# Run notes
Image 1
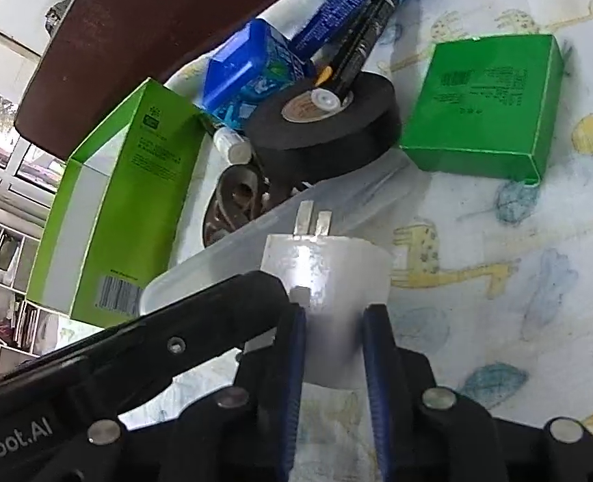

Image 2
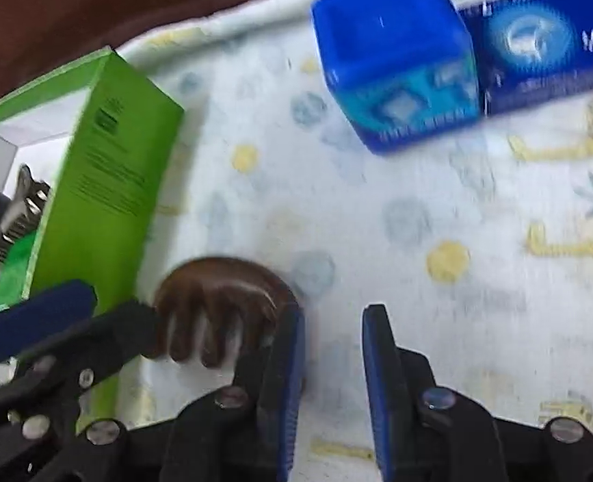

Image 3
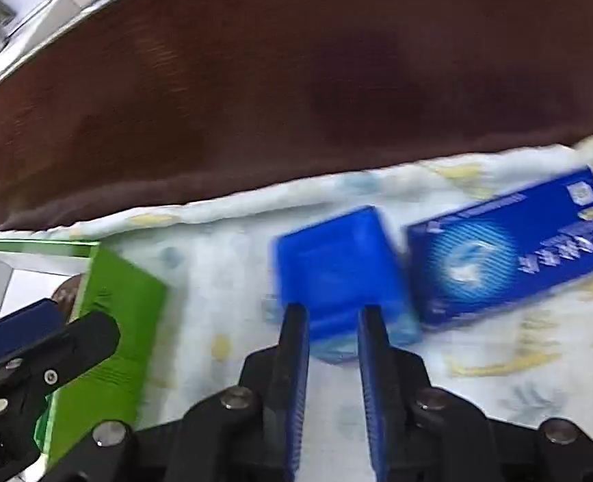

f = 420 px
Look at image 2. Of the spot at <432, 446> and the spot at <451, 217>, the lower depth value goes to the spot at <432, 446>.
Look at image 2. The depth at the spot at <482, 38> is 0.171 m.
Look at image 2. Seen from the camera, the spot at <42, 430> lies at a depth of 0.068 m.
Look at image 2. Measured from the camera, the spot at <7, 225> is 0.268 m away.
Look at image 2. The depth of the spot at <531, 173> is 0.164 m.
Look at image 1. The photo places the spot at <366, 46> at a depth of 0.196 m.
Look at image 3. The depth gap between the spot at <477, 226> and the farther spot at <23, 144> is 0.109 m.
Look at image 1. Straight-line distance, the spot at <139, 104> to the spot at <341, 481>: 0.303 m.
